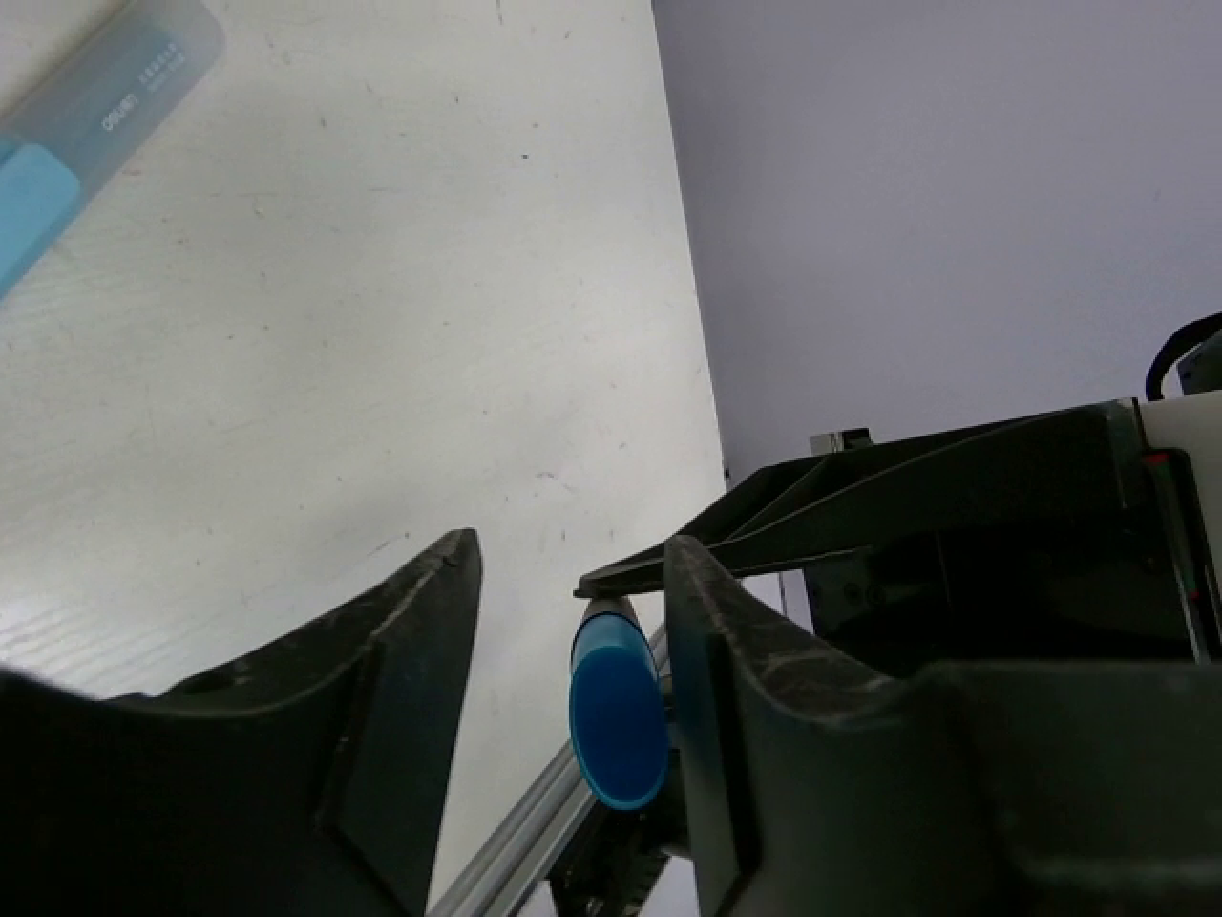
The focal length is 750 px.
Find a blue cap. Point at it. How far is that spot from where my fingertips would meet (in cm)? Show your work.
Where the fingertips would meet: at (569, 550), depth ≈ 14.9 cm
Blue cap: at (619, 723), depth ≈ 12.8 cm
Ahead = object depth − fingertip depth = 12.8 − 14.9 = -2.1 cm
Right of the fingertips ≈ 0.9 cm
Down from the fingertips ≈ 2.7 cm
Distance = √(ahead² + right² + down²) = √((-2.1)² + 0.9² + 2.7²) = 3.5 cm
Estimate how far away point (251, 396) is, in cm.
24.6
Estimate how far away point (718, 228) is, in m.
0.606
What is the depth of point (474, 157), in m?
0.344
